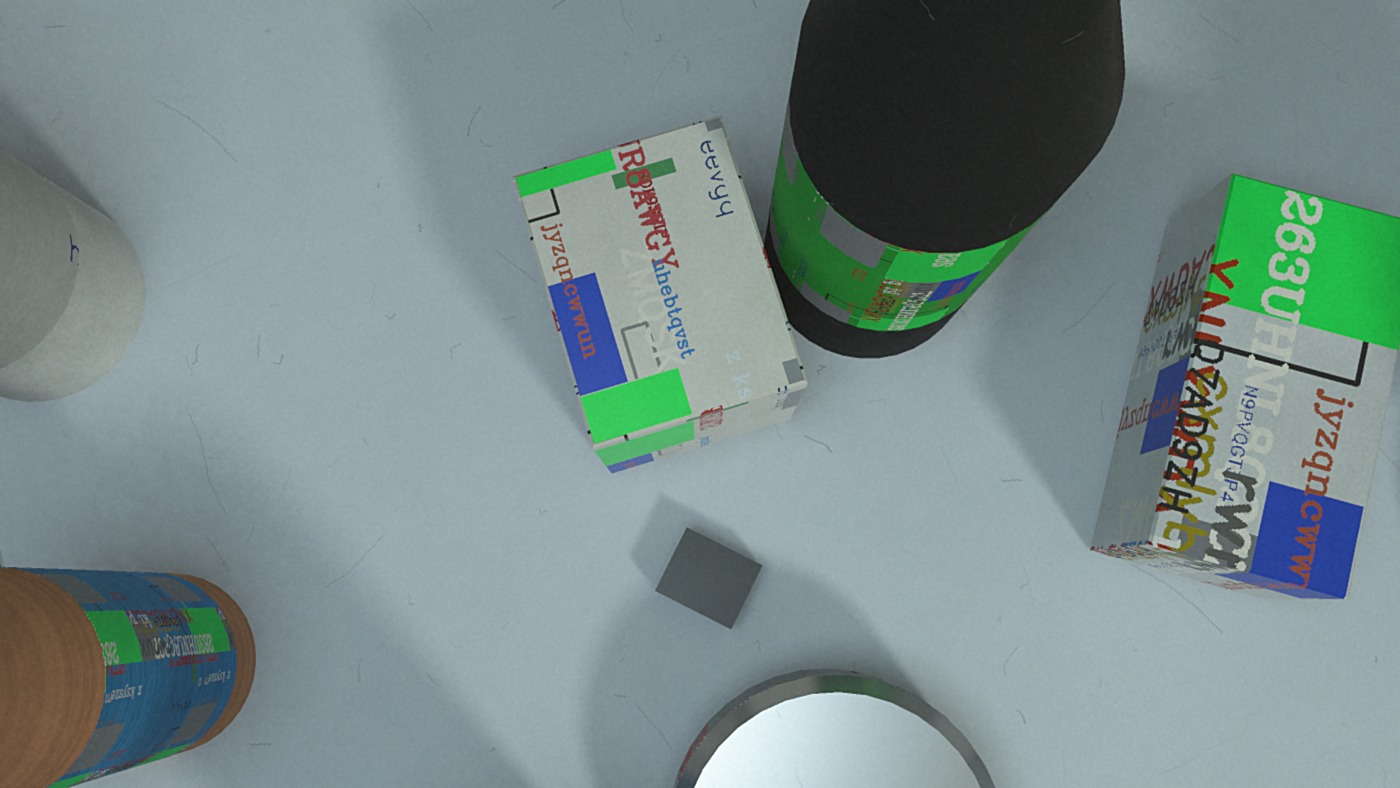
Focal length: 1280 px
Tell which is farther away: the point at (6, 672) or the block @ (708, 578). Answer in JSON.
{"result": "block @ (708, 578)"}
How far does the box @ (662, 294) lie from the point of view of this shot (meters)? No need to be exact. Answer in JSON.
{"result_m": 0.30}
Which is the more faraway one, the point at (718, 738) or the point at (1368, 193)? Answer in JSON.
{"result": "point at (1368, 193)"}
Figure out whether the point at (1030, 236) or the point at (197, 634) is nearer the camera. Answer in JSON.
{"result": "point at (197, 634)"}
